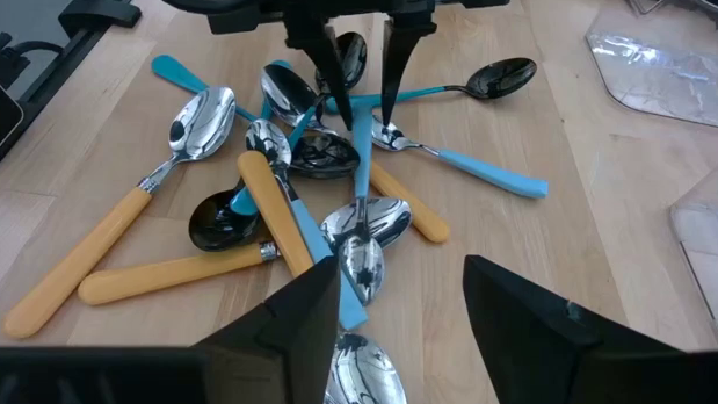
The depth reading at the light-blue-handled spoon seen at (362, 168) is 10.2 inches.
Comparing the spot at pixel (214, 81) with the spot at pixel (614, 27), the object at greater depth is the spot at pixel (614, 27).
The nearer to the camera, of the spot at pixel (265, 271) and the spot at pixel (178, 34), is the spot at pixel (265, 271).
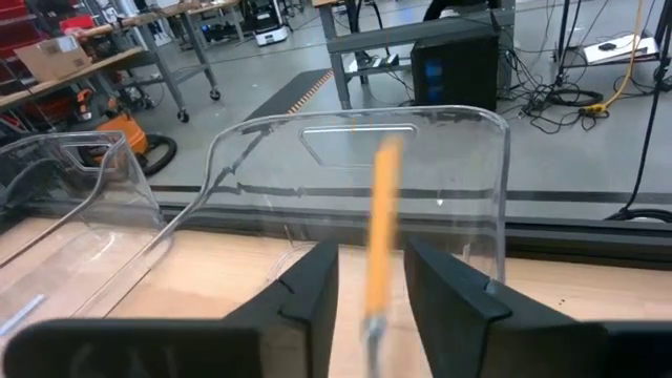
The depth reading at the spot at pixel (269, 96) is 132.9 inches.
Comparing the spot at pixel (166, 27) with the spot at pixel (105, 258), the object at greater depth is the spot at pixel (166, 27).
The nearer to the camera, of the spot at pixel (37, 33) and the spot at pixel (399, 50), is the spot at pixel (399, 50).
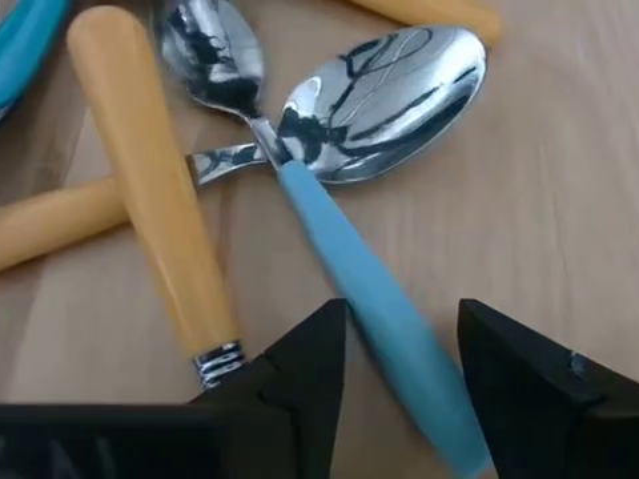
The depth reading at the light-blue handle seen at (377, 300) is 4.1 inches.
